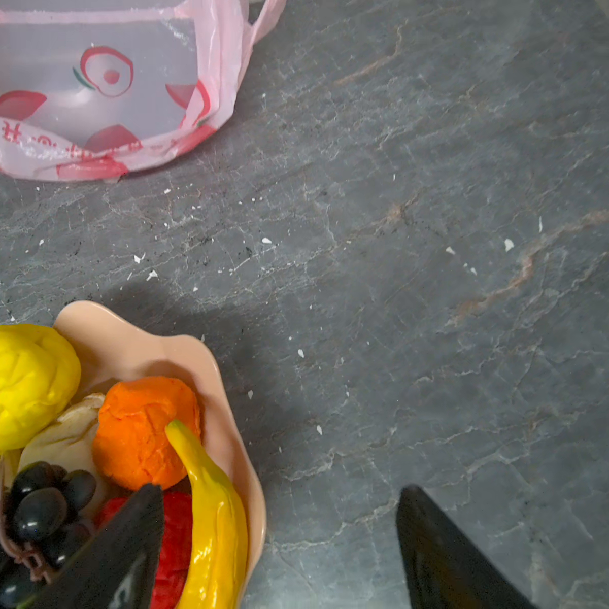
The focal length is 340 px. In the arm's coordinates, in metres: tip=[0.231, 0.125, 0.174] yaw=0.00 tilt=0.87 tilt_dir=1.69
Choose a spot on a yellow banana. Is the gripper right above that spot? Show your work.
Yellow banana: pixel (218, 540)
Spot straight below the gripper: (308, 473)
Gap right in the picture ~ -0.040 m
Gap up in the picture ~ -0.025 m
Picture right, in the arm's axes = (cos(yaw), sin(yaw)) = (cos(0.00), sin(0.00)) = (1.000, 0.000)
Picture up, in the arm's axes = (-sin(yaw), cos(yaw)) = (0.000, 1.000)
Move = gap right * picture right + gap up * picture up = -0.040 * (1.000, 0.000) + (-0.025) * (0.000, 1.000) = (-0.040, -0.025) m
New position = tip + move = (0.231, 0.125) + (-0.040, -0.025) = (0.191, 0.100) m
Length of the move = sqrt((-0.040)**2 + (-0.025)**2) = 0.047 m
Lined up (within 0.02 m)? 0.047 >= 0.02, so no
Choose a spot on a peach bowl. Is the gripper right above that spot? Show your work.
Peach bowl: pixel (121, 353)
Spot straight below the gripper: (308, 473)
Gap right in the picture ~ -0.133 m
Gap up in the picture ~ 0.077 m
Picture right, in the arm's axes = (cos(yaw), sin(yaw)) = (cos(0.00), sin(0.00)) = (1.000, 0.000)
Picture up, in the arm's axes = (-sin(yaw), cos(yaw)) = (0.000, 1.000)
Move = gap right * picture right + gap up * picture up = -0.133 * (1.000, 0.000) + 0.077 * (0.000, 1.000) = (-0.133, 0.077) m
New position = tip + move = (0.231, 0.125) + (-0.133, 0.077) = (0.098, 0.202) m
Length of the move = sqrt((-0.133)**2 + 0.077**2) = 0.154 m
Lined up (within 0.02 m)? 0.154 >= 0.02, so no
